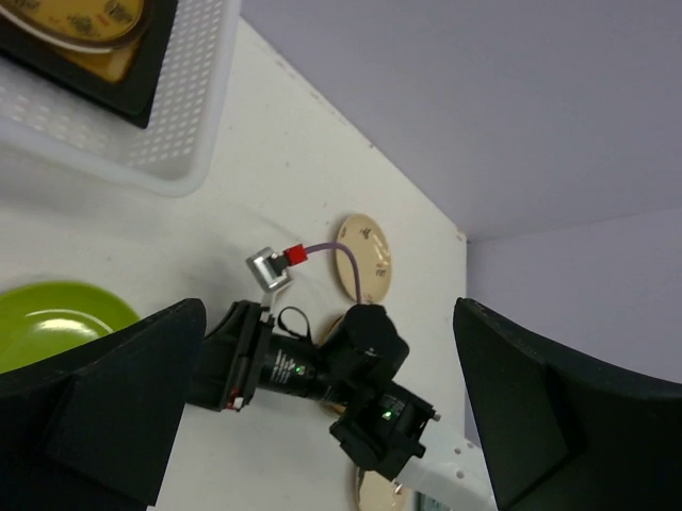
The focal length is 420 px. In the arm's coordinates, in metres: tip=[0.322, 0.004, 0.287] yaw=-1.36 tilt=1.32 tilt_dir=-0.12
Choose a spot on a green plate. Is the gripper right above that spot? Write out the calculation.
Green plate: pixel (53, 319)
Going straight down, the gripper lands at: (45, 346)
Offset right in the picture ≈ 0.002 m
Offset up in the picture ≈ 0.020 m
Picture right, in the arm's axes = (cos(yaw), sin(yaw)) = (cos(-1.36), sin(-1.36)) = (0.209, -0.978)
Picture up, in the arm's axes = (-sin(yaw), cos(yaw)) = (0.978, 0.209)
Move = offset right × picture right + offset up × picture up = 0.002 × (0.209, -0.978) + 0.020 × (0.978, 0.209) = (0.020, 0.002) m
New position = tip + move = (0.322, 0.004) + (0.020, 0.002) = (0.342, 0.006) m
Distance to move = √(0.020² + 0.002²) = 0.02010 m
Lined up (within 0.02 m)? 0.02010 ≥ 0.02, so no
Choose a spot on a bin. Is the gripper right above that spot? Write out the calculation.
Bin: pixel (199, 117)
Going straight down, the gripper lands at: (45, 346)
Offset right in the picture ≈ 0.057 m
Offset up in the picture ≈ 0.194 m
Picture right, in the arm's axes = (cos(yaw), sin(yaw)) = (cos(-1.36), sin(-1.36)) = (0.209, -0.978)
Picture up, in the arm's axes = (-sin(yaw), cos(yaw)) = (0.978, 0.209)
Move = offset right × picture right + offset up × picture up = 0.057 × (0.209, -0.978) + 0.194 × (0.978, 0.209) = (0.202, -0.015) m
New position = tip + move = (0.322, 0.004) + (0.202, -0.015) = (0.524, -0.011) m
Distance to move = √(0.202² + (-0.015)²) = 0.203 m
Lined up (within 0.02 m)? 0.203 ≥ 0.02, so no
